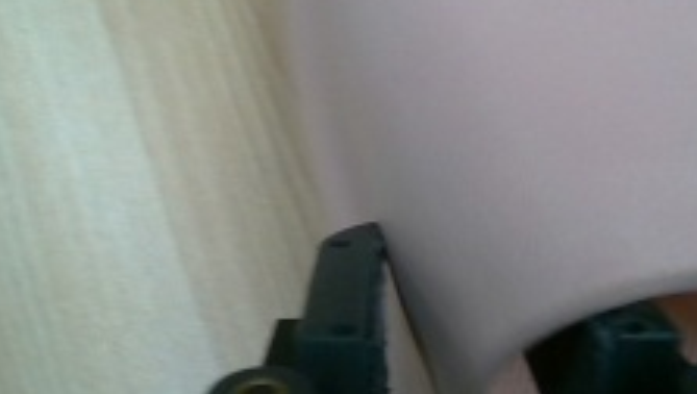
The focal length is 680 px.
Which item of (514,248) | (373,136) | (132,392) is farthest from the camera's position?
(132,392)

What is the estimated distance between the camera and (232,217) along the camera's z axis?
15.3cm

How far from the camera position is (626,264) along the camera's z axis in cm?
7.9

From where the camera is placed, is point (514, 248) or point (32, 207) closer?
point (514, 248)

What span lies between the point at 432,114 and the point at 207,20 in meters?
0.085

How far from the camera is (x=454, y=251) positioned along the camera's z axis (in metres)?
0.090

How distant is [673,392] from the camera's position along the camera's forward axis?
0.068 m

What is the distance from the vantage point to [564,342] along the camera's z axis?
0.267 ft

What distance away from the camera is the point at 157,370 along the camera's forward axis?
0.477 ft

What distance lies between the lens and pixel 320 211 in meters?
0.154

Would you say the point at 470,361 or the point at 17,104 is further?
the point at 17,104

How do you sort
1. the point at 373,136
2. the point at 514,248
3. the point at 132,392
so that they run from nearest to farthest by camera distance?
the point at 514,248
the point at 373,136
the point at 132,392

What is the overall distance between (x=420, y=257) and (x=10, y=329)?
0.098 m

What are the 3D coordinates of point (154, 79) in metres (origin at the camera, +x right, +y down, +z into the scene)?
(-0.044, -0.027, 0.160)

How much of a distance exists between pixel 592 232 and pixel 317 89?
7.9cm

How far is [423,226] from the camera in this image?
9.5 centimetres

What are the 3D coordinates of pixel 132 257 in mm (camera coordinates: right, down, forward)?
(-46, 13, 151)

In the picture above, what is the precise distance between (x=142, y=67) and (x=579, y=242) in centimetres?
11.5

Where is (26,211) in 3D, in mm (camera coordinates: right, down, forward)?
(-70, 3, 153)

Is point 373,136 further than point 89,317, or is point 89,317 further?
point 89,317

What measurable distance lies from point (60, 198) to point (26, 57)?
3.4cm

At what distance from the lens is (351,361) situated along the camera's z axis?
0.233 feet
